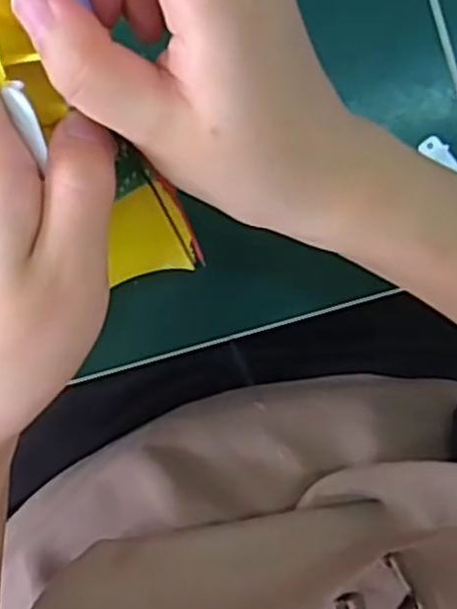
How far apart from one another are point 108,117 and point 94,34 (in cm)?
2.3

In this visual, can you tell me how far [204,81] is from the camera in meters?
0.20

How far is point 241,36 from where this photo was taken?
7.48 inches

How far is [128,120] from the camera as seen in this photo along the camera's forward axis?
0.21 m

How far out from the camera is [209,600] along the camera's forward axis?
333mm

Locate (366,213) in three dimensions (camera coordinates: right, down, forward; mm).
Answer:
(43, -29, 242)

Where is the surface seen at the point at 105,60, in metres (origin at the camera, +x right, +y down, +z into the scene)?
(-0.033, -0.065, 0.196)

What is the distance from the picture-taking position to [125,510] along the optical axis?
1.299 ft

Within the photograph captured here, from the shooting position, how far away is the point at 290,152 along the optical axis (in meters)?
0.22

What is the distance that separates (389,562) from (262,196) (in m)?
0.17

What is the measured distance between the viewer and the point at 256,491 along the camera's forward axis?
38.8 centimetres

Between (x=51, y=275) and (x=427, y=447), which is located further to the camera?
(x=427, y=447)

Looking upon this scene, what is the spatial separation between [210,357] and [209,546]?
0.13 meters

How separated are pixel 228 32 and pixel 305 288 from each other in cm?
22.5

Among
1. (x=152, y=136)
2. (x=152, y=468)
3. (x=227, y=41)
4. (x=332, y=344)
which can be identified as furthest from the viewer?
(x=332, y=344)

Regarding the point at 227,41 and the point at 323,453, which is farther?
the point at 323,453

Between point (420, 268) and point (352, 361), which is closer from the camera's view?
point (420, 268)

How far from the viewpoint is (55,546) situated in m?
0.41

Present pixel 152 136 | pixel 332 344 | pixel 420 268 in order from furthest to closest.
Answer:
pixel 332 344 → pixel 420 268 → pixel 152 136

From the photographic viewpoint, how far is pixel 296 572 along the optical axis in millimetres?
340

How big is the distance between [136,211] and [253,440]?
17.9 cm

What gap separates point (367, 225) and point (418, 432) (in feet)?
0.66

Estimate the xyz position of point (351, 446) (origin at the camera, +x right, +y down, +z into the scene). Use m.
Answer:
(0.061, 0.071, 0.403)
